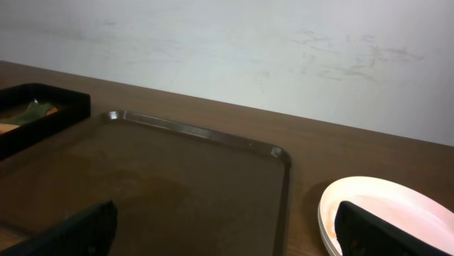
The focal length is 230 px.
**Is the gripper going to be short of the plate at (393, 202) even after moving 10 cm in the direction it points? Return a boolean.**
true

**Identify whether the plate is left or right of the gripper in the image.**
right

**Measure the sideways offset of the brown tray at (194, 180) from the jaws. In centimetres, please. A rough figure will do.**
left 5 cm

**Let me know the depth of the brown tray. In centimetres, please. A rough figure will do.**
approximately 36 cm

